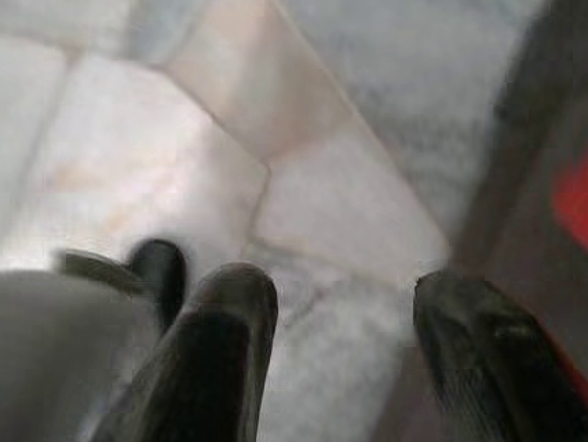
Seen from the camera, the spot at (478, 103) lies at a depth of 61cm.
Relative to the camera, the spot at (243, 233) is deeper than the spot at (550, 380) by 54cm.
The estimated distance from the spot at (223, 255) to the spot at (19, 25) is 30cm.
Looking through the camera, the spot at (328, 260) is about 62cm away.
